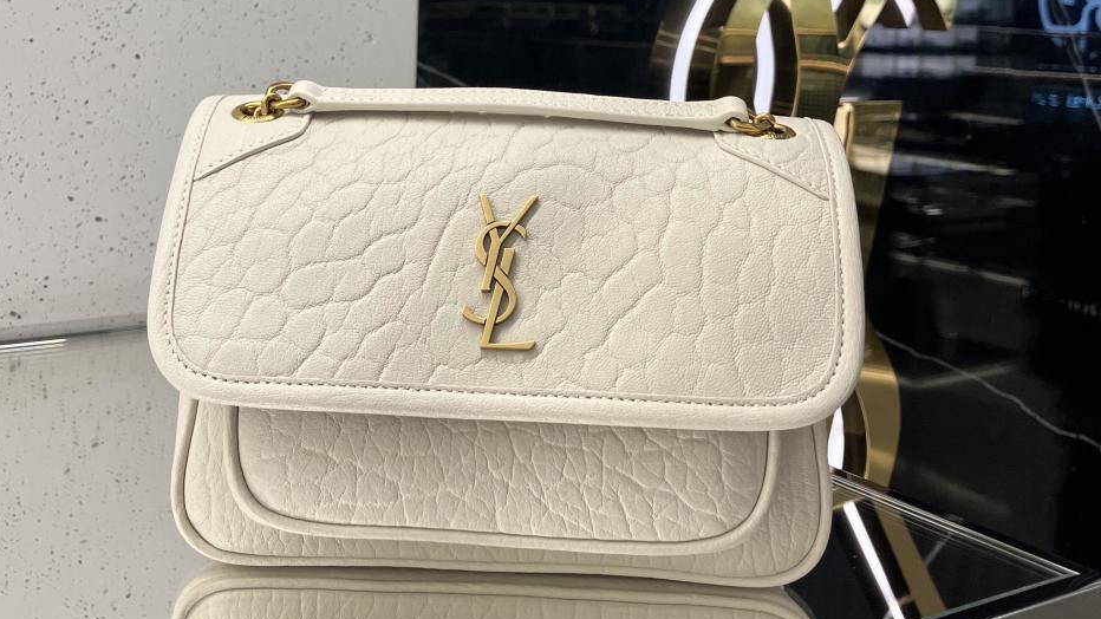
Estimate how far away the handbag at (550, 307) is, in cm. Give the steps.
Endpoints: (148, 333), (864, 333)
Actual span ~ 31.1 cm
Span in pixels = 864 - 148 = 716 px
Focal length ~ 1370 px
Distance = focal length * actual span / span in pixels = 1370 * 31.1 / 716 = 59.5 cm
